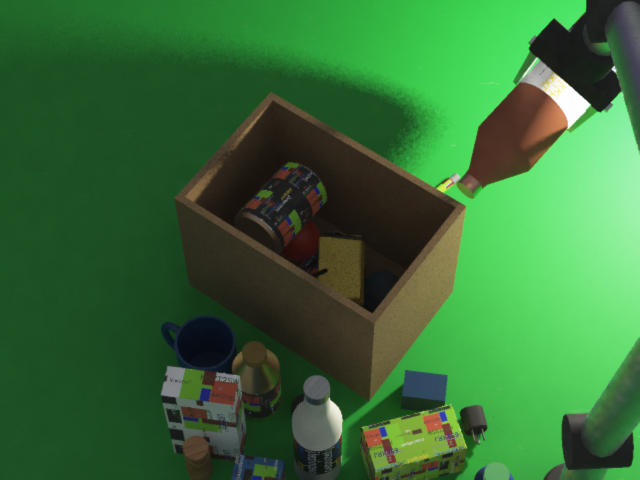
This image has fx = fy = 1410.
Checking: how far is the block near column 423, row 391 from my camera right now? Answer in metres.
Answer:
1.80 m
Checking: how far is the charger near column 474, row 422 from my camera right now? Answer in metres.
Answer:
1.80 m
Checking: how far is the cylinder near column 197, row 458 from my camera right now? Answer in metres.
Answer:
1.72 m
Checking: how far is the spot at pixel column 501, row 137 from my camera right now? Answer in metres.
Answer:
1.79 m
Checking: how far is the spot at pixel column 490, row 473 from my camera right now? Answer in metres.
Answer:
1.68 m
Checking: how far is the spot at pixel column 85, row 281 from my camera right now? Answer in metres.
Answer:
1.94 m
